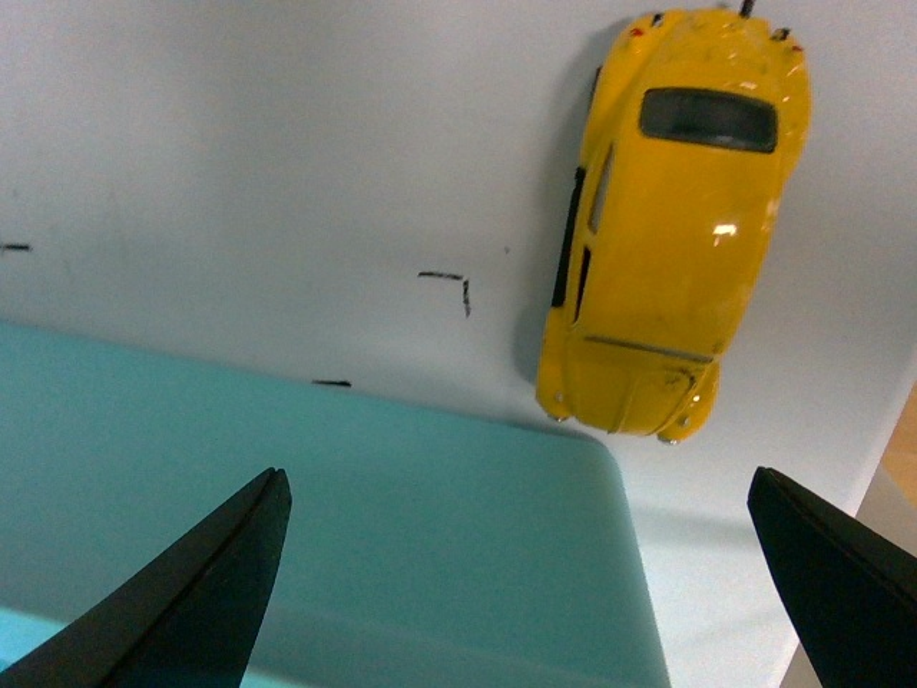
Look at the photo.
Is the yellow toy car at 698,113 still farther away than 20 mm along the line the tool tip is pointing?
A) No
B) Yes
B) Yes
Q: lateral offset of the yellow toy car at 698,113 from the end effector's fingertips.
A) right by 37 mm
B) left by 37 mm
A) right by 37 mm
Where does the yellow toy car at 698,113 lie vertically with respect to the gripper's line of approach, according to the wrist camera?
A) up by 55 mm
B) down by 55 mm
A) up by 55 mm
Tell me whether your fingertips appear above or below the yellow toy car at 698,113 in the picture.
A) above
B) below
B) below
